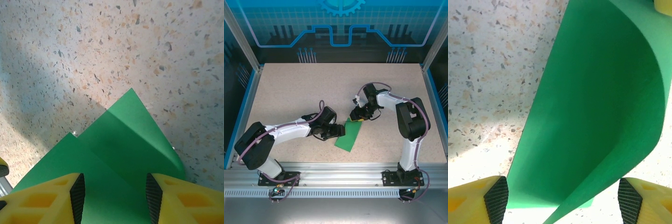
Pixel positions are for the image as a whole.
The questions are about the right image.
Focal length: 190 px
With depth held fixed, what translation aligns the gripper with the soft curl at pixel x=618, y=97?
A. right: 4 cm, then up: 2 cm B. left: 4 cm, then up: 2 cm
A. right: 4 cm, then up: 2 cm
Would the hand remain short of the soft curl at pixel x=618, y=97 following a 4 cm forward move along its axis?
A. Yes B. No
A. Yes
